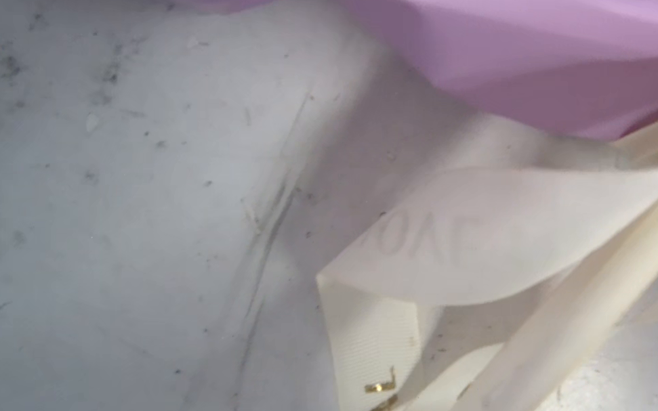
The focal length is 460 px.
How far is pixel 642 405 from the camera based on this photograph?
11.9cm

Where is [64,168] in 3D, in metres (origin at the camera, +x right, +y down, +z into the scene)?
(-0.070, -0.009, 0.142)

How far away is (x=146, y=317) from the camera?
0.452 ft

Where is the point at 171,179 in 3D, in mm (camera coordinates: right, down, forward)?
(-42, -6, 139)

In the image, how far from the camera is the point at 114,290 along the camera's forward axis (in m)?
0.139

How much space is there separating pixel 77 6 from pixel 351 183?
0.284ft

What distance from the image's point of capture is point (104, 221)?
0.461 ft

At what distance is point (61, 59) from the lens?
0.472 ft

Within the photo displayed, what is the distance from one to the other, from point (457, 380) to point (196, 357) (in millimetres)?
74

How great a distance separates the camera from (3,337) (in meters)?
0.142

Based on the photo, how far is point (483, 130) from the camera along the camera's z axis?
12.8cm

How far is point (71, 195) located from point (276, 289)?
6.1cm

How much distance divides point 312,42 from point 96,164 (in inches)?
2.64

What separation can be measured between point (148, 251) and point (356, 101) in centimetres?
7.0

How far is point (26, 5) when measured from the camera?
0.478 ft

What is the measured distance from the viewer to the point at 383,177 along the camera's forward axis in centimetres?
13.2

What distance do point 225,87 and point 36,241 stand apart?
65 mm

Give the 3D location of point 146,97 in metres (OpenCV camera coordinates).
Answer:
(-0.048, -0.027, 0.141)
